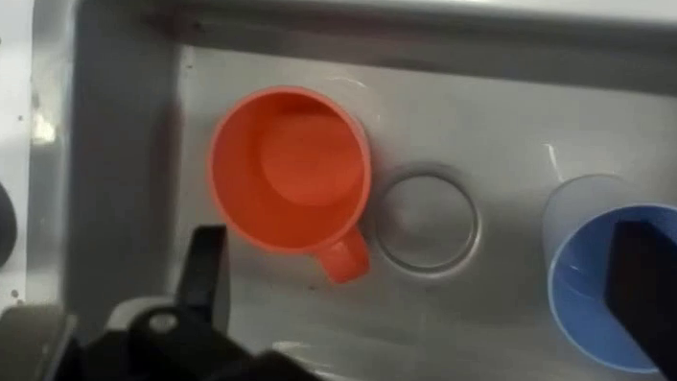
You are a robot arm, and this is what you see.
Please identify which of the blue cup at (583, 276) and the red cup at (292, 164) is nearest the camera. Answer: blue cup
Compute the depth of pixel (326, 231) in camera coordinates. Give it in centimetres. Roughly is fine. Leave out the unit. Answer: 26
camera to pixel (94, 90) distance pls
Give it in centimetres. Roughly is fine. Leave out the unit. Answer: 23
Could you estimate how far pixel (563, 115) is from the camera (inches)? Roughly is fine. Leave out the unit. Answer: 10
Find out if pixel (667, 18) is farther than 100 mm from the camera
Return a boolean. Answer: true
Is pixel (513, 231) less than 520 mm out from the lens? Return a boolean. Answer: true
